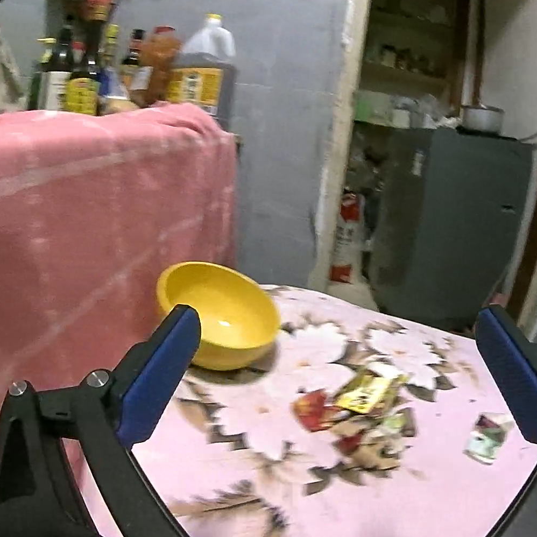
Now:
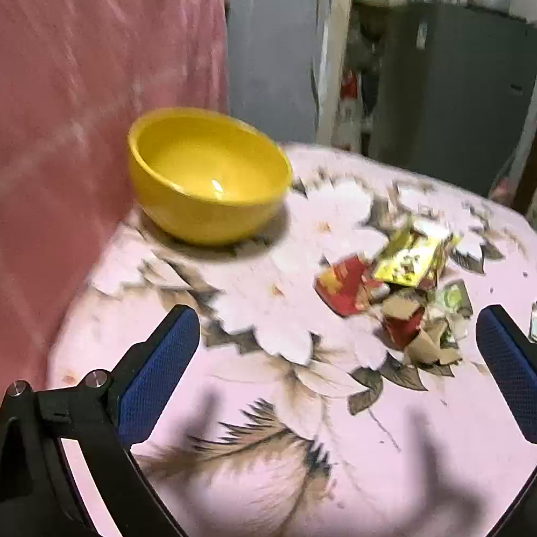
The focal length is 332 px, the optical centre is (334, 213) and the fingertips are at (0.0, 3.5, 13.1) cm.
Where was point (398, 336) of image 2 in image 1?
[346, 448]
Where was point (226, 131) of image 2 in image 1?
[232, 281]
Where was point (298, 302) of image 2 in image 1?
[279, 418]
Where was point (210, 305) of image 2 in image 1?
[214, 415]
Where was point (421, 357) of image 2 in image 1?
[363, 463]
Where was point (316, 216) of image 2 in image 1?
[299, 354]
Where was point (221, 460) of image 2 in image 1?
[212, 512]
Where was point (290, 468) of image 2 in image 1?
[259, 523]
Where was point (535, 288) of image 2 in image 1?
[477, 412]
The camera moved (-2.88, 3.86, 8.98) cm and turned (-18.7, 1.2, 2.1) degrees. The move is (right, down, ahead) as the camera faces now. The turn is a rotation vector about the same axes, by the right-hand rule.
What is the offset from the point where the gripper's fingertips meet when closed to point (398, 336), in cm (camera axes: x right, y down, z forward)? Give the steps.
Match in image 1: (346, 448)
Lens distortion: noticeable, but triangulation still works here
Without the rotation = (346, 448) rotated by (18.7, -1.2, -2.1) degrees = (343, 311)
Shift in x = 343 − 398 = -55 px
Pixels from centre = 343 − 334 = 9 px
Depth = (focal length × move right − pixels from centre × move ahead) / shift = (332 × (-2.88) − 9 × 8.98) / (-55) = (-956.16 − 80.82) / (-55) = -1036.98 / (-55) = 18.9 cm
Right of the camera ≈ 3.9 cm
Down from the camera ≈ 7.5 cm
Offset = (right, down, depth) − fingertips = (3.9, 7.5, 18.9) − (0.0, 3.5, 13.1) = (3.9, 4.0, 5.8) cm
Is that point where the fingertips would close? no
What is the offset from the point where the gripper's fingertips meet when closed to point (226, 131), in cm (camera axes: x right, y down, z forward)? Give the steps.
Match in image 1: (232, 281)
Lens distortion: too large to triangulate
Depth ≈ 30.6 cm
Right of the camera ≈ -10.6 cm
Down from the camera ≈ -8.0 cm
Offset = (right, down, depth) − fingertips = (-10.6, -8.0, 30.6) − (0.0, 3.5, 13.1) = (-10.6, -11.5, 17.5) cm
Is that point where the fingertips would close? no
